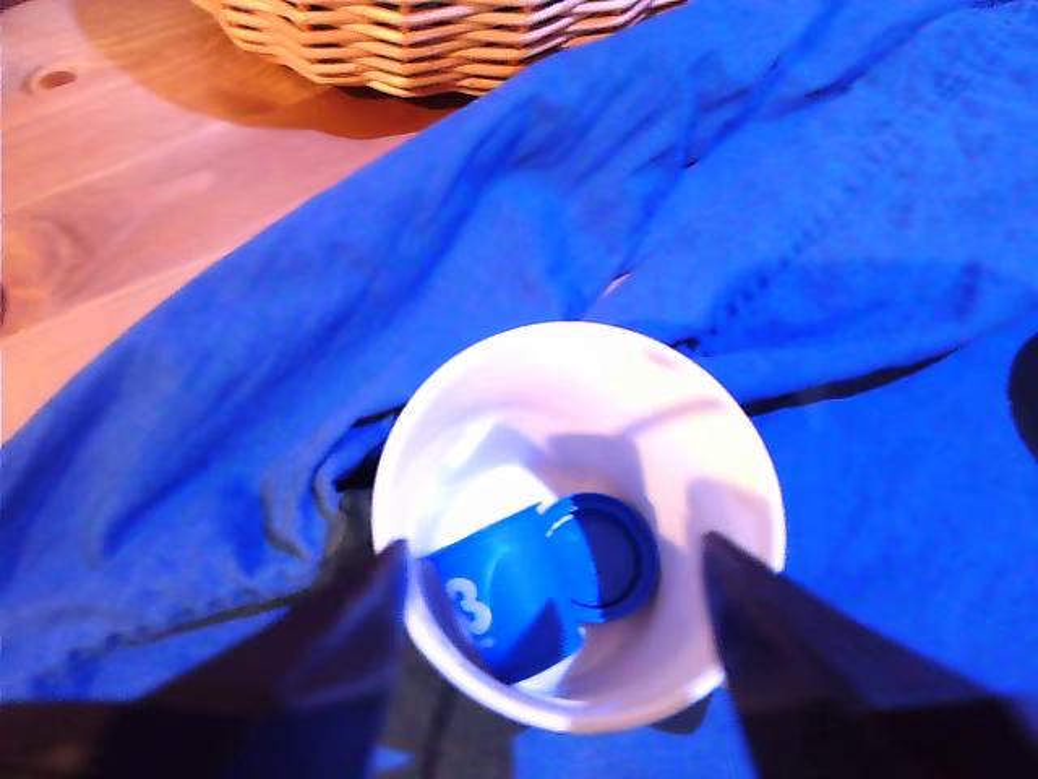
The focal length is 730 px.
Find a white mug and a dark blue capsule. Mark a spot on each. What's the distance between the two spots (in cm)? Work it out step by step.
White mug: pixel (738, 487), depth ≈ 15.5 cm
Dark blue capsule: pixel (544, 576), depth ≈ 17.3 cm
Gap across the image ≈ 4.7 cm
Depth gap = 17.3 − 15.5 = 1.8 cm
Straight-line distance = √(gap across the image² + depth gap²) = √(4.7² + 1.8²) = 5.0 cm
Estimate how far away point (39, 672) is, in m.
0.176
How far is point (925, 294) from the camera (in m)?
0.236
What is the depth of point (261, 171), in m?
0.268
